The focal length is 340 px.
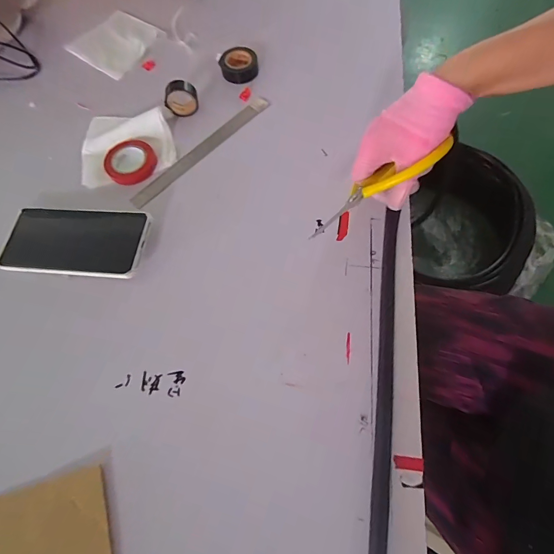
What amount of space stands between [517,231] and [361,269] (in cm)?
84.4

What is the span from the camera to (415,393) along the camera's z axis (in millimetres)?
316

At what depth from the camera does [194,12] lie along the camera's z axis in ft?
1.757

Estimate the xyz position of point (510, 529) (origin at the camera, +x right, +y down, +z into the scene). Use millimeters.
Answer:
(233, 251, 339)

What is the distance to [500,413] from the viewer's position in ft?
1.294

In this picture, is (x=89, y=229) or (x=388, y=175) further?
(x=89, y=229)

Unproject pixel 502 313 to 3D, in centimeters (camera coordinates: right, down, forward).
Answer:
(27.7, 4.5, 41.4)

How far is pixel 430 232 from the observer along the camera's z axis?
1019 mm

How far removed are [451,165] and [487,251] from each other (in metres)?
0.311

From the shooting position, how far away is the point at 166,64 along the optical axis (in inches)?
19.40

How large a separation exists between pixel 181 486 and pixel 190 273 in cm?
20.7

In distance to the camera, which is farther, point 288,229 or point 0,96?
point 0,96

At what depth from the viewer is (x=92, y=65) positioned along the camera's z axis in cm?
50.8

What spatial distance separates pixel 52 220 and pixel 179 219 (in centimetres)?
14.4

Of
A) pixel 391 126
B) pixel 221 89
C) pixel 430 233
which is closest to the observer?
pixel 391 126

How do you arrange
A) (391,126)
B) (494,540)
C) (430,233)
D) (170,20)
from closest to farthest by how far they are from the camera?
(391,126)
(494,540)
(170,20)
(430,233)

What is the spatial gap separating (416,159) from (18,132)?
0.539m

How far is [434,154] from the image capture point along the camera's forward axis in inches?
12.15

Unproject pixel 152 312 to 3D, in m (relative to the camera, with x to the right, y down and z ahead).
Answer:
(-0.123, 0.034, 0.348)

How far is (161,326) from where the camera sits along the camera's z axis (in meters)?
0.346

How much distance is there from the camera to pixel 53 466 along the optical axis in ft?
1.039

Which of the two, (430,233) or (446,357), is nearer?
(446,357)

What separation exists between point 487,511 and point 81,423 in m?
0.418
